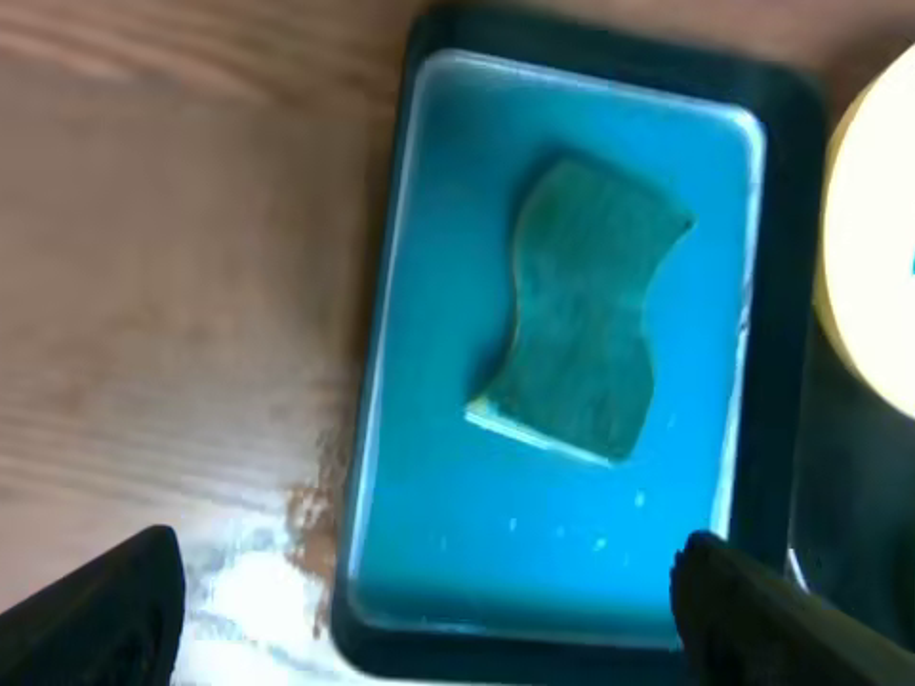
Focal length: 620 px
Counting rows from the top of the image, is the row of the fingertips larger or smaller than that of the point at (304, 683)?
The row number is smaller for the fingertips.
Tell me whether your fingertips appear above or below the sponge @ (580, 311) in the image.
The fingertips appear below the sponge @ (580, 311) in the image.
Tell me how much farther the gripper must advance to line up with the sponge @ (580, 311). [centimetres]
About 16.9 cm along the axis.
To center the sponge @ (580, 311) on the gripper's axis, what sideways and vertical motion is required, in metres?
It's 0.063 m to the right and 0.030 m down.
